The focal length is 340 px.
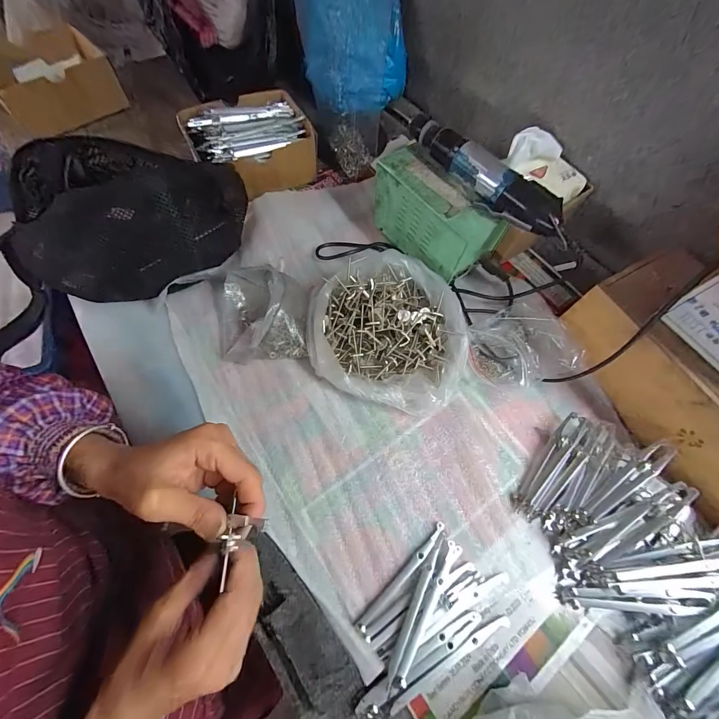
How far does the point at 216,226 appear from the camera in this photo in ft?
1.362

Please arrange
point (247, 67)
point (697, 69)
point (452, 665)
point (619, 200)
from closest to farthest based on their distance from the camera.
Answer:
point (452, 665), point (697, 69), point (619, 200), point (247, 67)

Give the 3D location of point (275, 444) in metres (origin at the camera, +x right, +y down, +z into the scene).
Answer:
(-0.089, 0.090, 0.361)

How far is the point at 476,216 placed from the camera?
381mm

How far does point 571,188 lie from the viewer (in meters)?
0.443

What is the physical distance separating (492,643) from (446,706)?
61mm

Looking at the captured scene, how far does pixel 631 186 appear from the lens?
42.8 cm

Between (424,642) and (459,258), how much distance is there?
379 mm

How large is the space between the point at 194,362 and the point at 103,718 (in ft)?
0.930

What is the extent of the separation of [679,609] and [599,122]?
1.721ft

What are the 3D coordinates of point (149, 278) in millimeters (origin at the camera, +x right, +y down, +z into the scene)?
(-244, -94, 397)

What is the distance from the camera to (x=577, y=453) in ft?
1.177

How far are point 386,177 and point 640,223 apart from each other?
326 millimetres

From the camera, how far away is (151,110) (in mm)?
573

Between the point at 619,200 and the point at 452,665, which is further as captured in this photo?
the point at 619,200

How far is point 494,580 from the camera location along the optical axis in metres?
0.321

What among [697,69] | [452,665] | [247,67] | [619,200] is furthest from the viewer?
[247,67]

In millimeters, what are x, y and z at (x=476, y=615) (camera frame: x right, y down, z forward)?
(105, 230, 307)

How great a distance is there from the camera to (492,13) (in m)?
0.483

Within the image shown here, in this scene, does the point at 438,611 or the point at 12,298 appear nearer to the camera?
the point at 438,611

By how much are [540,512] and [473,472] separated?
7.4cm

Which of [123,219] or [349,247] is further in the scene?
[349,247]

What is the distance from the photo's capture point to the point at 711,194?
14.63 inches
